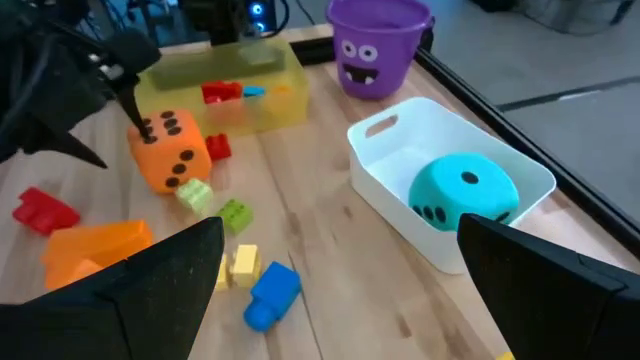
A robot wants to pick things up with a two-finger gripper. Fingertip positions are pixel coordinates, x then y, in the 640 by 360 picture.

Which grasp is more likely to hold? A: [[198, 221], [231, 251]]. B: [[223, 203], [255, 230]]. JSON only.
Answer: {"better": "B", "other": "misses"}

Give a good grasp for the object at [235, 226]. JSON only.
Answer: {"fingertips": [[216, 225], [260, 211]]}

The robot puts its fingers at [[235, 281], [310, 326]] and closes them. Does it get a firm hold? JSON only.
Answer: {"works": false, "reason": "blocked"}

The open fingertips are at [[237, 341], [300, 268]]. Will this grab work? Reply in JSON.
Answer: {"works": true}

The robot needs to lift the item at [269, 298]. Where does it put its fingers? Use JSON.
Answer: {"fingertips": [[234, 328], [310, 280]]}

